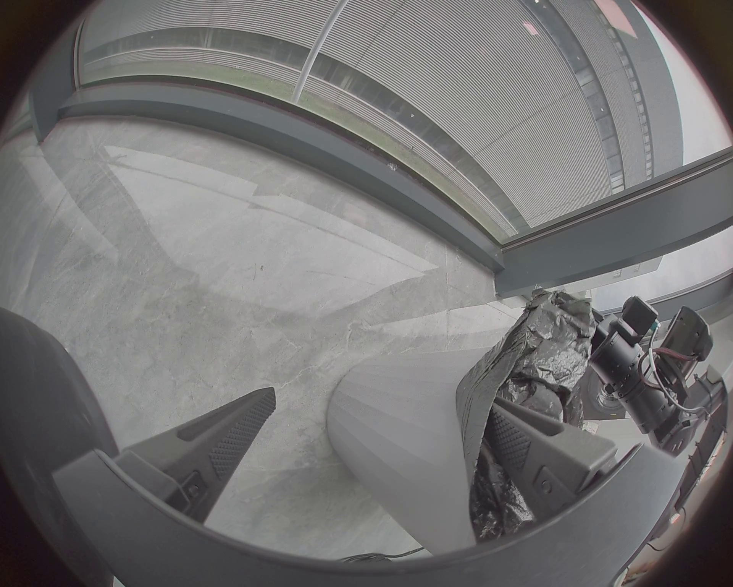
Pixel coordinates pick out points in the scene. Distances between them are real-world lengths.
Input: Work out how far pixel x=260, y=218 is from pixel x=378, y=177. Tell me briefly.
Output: My estimate is 8.4in.
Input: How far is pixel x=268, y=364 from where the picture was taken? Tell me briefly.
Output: Close to 8.7in.
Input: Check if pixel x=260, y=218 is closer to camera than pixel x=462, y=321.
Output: yes
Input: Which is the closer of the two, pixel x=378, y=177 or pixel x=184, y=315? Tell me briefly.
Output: Pixel x=184, y=315 is closer to the camera.
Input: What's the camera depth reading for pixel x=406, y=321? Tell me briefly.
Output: Roughly 13.7in.
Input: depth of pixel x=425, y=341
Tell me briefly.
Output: Roughly 14.4in from the viewpoint.
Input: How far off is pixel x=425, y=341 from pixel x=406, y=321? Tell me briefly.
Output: About 2.4in.
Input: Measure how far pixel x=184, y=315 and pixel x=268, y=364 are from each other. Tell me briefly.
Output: Just about 4.6in.
